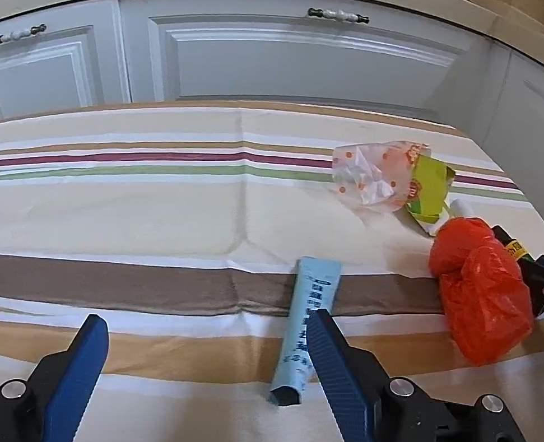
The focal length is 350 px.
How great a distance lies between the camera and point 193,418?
0.120m

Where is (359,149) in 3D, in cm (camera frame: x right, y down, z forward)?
(6.3, -5.0, 23.5)

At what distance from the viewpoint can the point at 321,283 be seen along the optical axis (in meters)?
0.173

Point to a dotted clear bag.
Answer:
(370, 176)

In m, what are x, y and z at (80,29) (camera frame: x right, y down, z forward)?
(-0.322, -0.352, 0.475)

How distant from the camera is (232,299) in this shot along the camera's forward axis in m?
0.168

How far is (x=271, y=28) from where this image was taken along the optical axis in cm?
56.2

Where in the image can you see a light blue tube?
(300, 318)

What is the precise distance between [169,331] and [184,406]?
39mm

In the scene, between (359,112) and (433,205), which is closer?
(433,205)

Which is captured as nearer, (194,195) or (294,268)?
(294,268)

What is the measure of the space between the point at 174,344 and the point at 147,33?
1.887ft

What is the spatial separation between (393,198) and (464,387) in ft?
0.453

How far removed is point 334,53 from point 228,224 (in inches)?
21.31

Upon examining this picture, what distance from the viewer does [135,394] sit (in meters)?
0.123

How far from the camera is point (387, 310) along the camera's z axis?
0.572ft

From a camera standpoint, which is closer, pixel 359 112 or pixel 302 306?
pixel 302 306

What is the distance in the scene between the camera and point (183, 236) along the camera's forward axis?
7.80 inches

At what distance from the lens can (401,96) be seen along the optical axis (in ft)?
2.281
